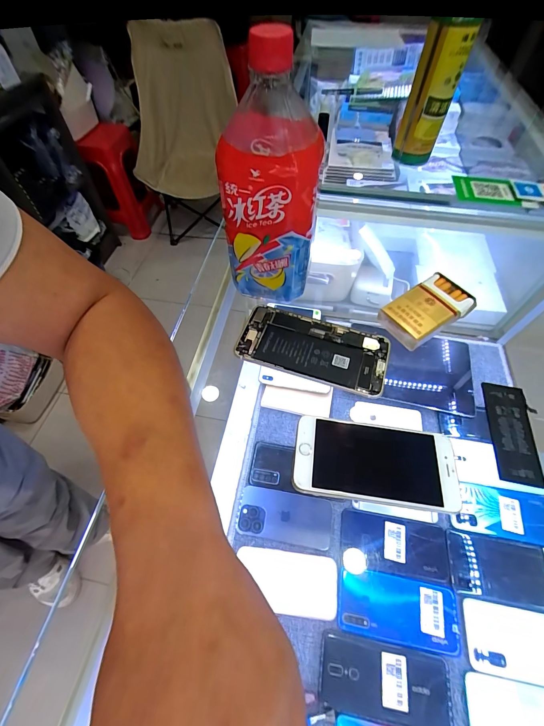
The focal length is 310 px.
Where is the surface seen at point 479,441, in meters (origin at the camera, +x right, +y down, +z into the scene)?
(0.372, 0.141, 0.553)

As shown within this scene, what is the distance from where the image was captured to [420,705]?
1.229 feet

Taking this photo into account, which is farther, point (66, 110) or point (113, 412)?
point (66, 110)

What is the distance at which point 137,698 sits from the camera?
0.13m

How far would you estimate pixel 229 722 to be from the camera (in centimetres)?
12.8

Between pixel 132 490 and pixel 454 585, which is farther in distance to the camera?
pixel 454 585

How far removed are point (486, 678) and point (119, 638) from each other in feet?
1.62

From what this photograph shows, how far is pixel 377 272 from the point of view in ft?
2.20

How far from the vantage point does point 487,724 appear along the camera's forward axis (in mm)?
367

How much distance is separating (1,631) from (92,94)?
2.17 m

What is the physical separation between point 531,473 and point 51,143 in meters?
1.90

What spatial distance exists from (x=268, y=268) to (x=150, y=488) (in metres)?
0.23

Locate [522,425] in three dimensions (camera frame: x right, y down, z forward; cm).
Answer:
(23.1, 5.8, 28.5)

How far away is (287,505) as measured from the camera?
0.49 m

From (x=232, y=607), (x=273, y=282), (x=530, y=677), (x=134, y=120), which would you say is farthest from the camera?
(x=134, y=120)

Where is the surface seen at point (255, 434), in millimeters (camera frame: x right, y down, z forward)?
(-31, 131, 567)

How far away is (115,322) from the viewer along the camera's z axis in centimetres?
26.9

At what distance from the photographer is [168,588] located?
6.27 inches

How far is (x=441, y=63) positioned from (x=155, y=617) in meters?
0.72

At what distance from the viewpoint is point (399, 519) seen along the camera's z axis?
485mm

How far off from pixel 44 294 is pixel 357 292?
592mm

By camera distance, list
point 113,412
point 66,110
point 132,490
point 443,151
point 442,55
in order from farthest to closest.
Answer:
point 66,110 → point 443,151 → point 442,55 → point 113,412 → point 132,490
